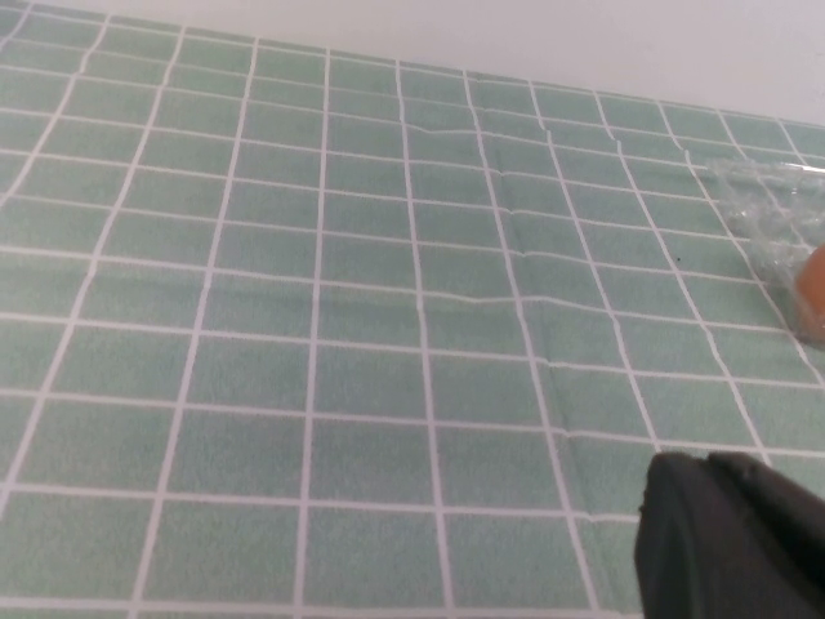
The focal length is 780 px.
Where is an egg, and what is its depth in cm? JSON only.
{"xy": [812, 276], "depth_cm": 40.5}
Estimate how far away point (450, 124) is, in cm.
54.5
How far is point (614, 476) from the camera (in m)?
0.32
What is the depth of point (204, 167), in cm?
45.7
